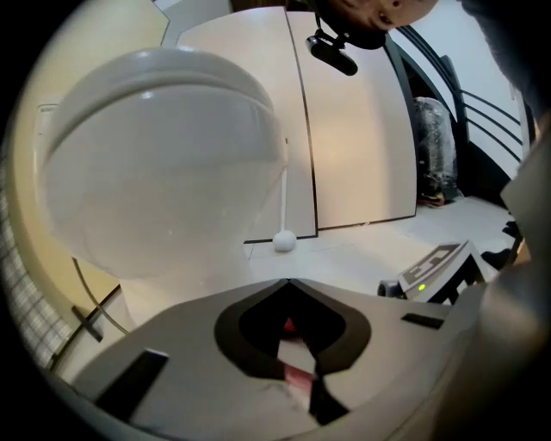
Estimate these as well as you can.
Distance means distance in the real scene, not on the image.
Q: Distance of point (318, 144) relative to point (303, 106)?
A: 0.198 m
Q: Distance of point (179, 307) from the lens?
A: 0.059 m
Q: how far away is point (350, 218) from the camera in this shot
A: 0.633 m
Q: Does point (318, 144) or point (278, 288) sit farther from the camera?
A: Point (318, 144)
